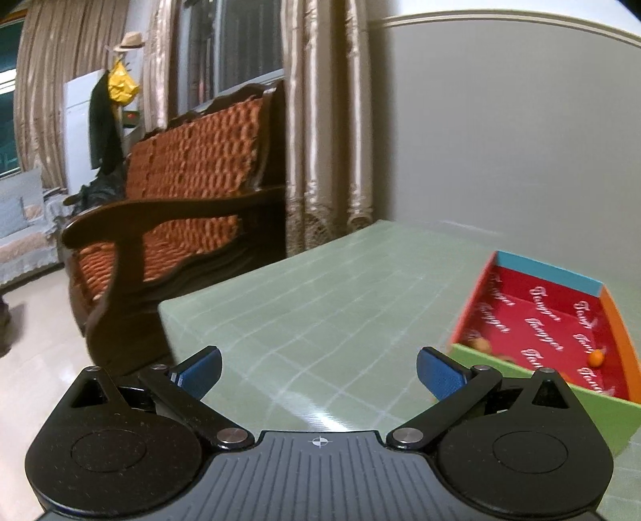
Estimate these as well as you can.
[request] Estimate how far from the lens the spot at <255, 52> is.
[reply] Approximately 111.7 centimetres.
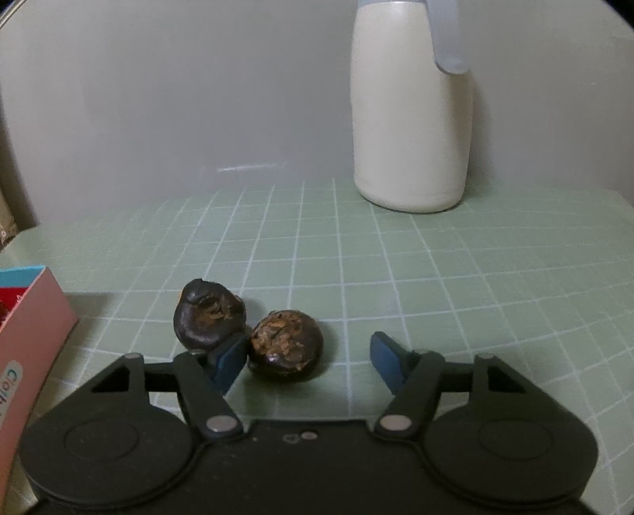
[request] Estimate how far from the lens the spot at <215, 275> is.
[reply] Approximately 23.2 centimetres.
